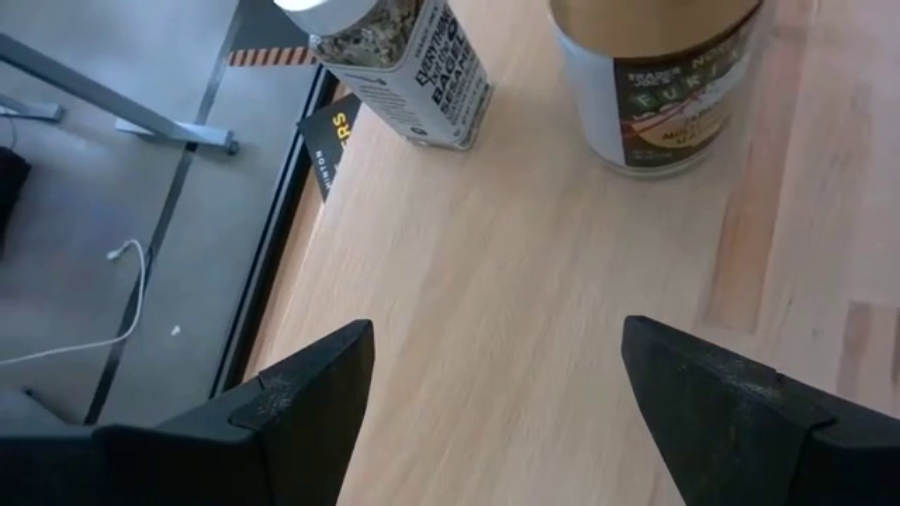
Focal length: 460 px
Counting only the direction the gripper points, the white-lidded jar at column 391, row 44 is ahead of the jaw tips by 7.8 cm.
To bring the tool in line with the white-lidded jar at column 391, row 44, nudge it left.
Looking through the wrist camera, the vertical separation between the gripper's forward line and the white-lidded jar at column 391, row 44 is 7.1 cm up.
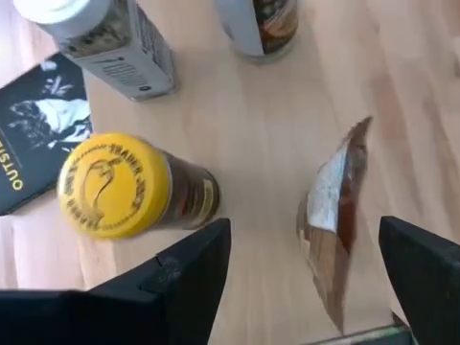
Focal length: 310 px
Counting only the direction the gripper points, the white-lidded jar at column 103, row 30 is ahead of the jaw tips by 8.2 cm.
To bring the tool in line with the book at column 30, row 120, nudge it left.
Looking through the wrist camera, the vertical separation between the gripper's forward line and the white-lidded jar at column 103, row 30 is 7.2 cm up.
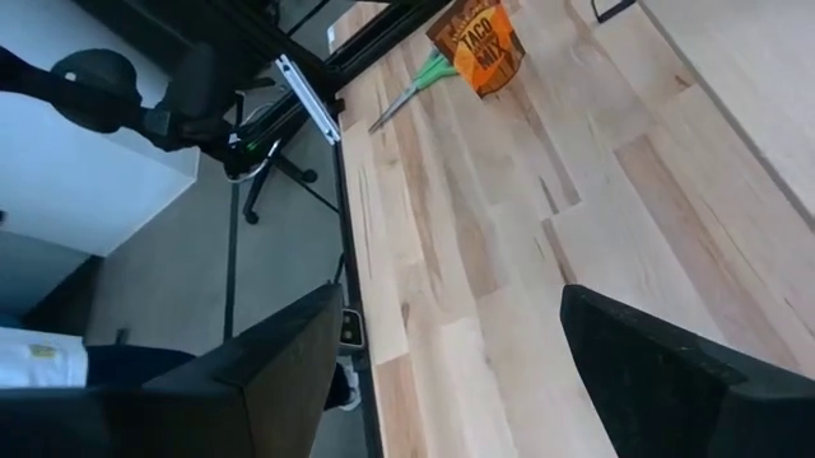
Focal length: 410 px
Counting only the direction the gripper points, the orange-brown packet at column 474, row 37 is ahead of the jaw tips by 37.6 cm.
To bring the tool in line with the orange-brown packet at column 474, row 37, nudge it right.
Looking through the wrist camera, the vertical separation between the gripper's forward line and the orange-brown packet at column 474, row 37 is 9.5 cm up.
